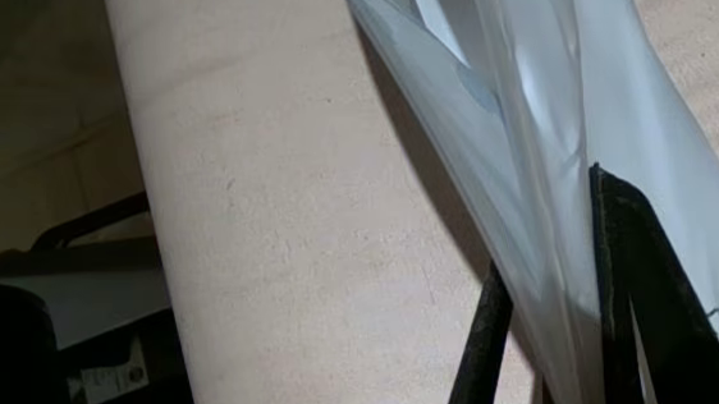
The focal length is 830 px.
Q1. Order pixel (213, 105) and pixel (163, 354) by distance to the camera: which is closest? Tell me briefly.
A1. Pixel (213, 105) sits closer.

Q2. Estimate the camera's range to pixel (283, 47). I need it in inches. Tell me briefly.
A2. 8.8 inches or so.

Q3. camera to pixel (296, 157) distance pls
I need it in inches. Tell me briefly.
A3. Close to 8.3 inches.

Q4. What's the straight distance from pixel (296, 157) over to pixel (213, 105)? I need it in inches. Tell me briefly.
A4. Roughly 1.1 inches.

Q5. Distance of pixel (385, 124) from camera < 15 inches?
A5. Yes.

